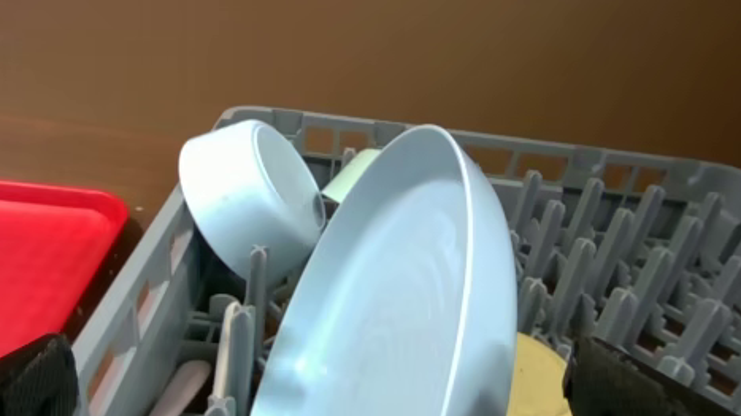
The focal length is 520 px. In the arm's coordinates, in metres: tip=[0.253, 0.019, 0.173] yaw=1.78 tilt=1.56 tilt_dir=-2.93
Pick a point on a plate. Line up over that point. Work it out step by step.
Plate: pixel (356, 362)
Going straight down, the gripper lands: below the image
Offset right in the image ≈ 0.027 m
Offset up in the image ≈ 0.105 m
Image right, in the arm's axes = (cos(yaw), sin(yaw)) = (cos(1.78), sin(1.78)) = (-0.208, 0.978)
Image up, in the arm's axes = (-sin(yaw), cos(yaw)) = (-0.978, -0.208)
Move = offset right · image right + offset up · image up = 0.027 · (-0.208, 0.978) + 0.105 · (-0.978, -0.208) = (-0.108, 0.005) m
Goal = tip + move = (0.253, 0.019) + (-0.108, 0.005) = (0.145, 0.024) m
Length of the move = √((-0.108)² + 0.005²) = 0.108 m
Lined up before moving (within 0.02 m)? 0.108 ≥ 0.02, so no
